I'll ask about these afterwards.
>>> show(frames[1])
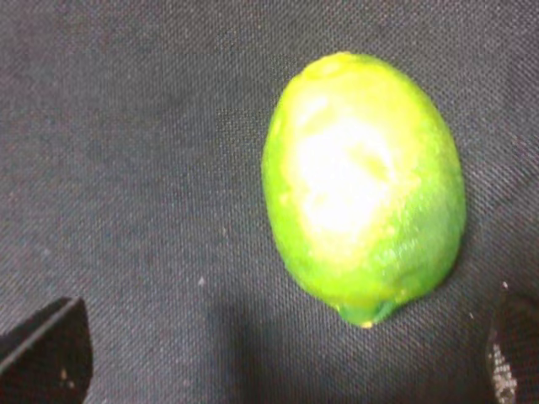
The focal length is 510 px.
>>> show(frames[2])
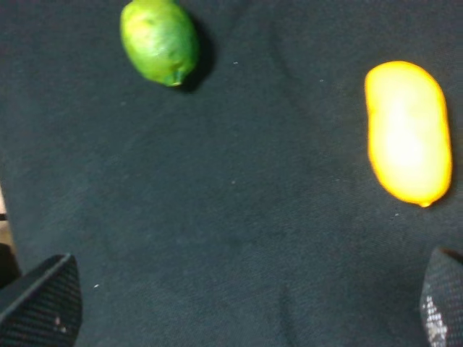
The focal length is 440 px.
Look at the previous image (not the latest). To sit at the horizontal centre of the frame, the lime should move left.
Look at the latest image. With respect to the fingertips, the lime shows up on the left side of the frame.
